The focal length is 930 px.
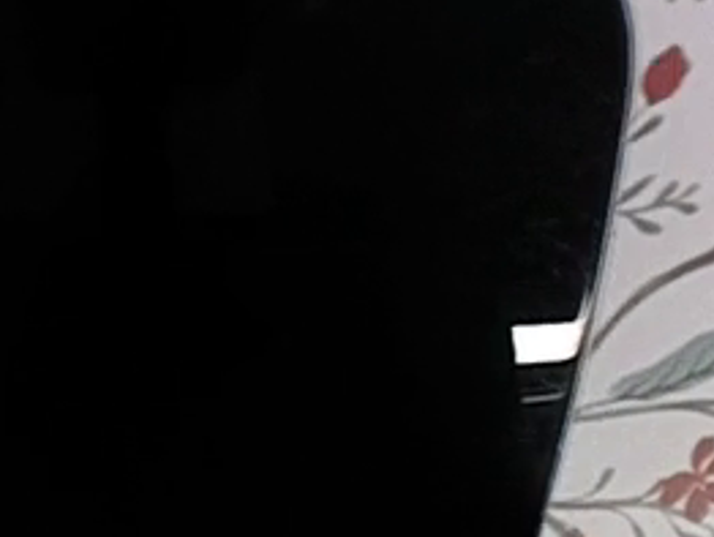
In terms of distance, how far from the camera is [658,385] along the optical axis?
0.147 m

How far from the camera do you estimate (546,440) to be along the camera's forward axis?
3.37 inches

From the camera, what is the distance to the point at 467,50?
70 mm

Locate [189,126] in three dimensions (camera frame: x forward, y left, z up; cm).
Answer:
(6.8, 1.2, 1.1)

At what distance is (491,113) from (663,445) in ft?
0.320

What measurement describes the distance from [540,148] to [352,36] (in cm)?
1.8

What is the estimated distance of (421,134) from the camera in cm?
7.2

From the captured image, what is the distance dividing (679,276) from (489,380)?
75mm

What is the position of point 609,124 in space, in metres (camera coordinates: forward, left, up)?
(0.074, -0.021, 0.011)

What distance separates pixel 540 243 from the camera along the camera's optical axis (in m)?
0.077

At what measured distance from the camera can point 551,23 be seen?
2.77 inches

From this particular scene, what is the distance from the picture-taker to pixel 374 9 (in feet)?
0.221

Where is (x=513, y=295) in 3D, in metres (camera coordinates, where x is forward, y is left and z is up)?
(0.079, -0.013, -0.002)

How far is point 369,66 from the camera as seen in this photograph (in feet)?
0.226

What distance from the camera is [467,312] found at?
78 mm
